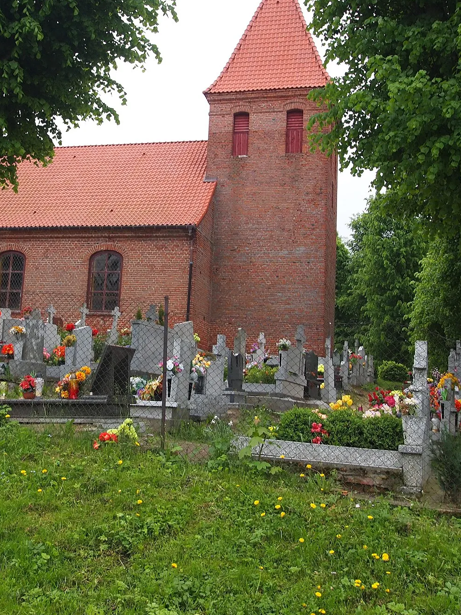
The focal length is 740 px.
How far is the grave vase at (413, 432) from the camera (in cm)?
732.4
